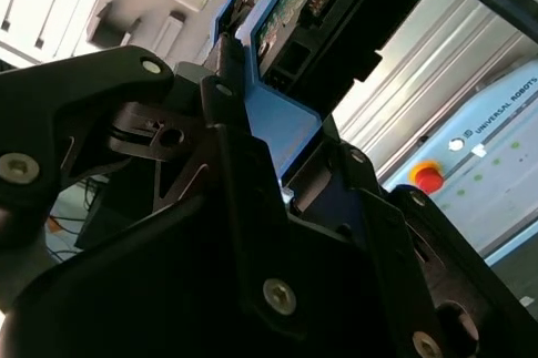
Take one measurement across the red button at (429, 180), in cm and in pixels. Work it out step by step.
Real size ≈ 2.9 cm
Opposite edges: (419, 170), (438, 189)
Size in pixels = √((438 - 419)² + (189 - 170)²) = 27 px
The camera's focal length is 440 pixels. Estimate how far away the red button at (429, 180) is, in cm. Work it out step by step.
Depth = focal length × real size / size in pixels = 440 × 2.9 / 27 = 47.3 cm
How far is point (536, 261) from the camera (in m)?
1.797
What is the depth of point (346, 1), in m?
0.126
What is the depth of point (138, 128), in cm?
10.8
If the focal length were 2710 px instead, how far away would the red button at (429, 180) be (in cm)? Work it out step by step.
Depth = focal length × real size / size in pixels = 2710 × 2.9 / 27 = 291.1 cm
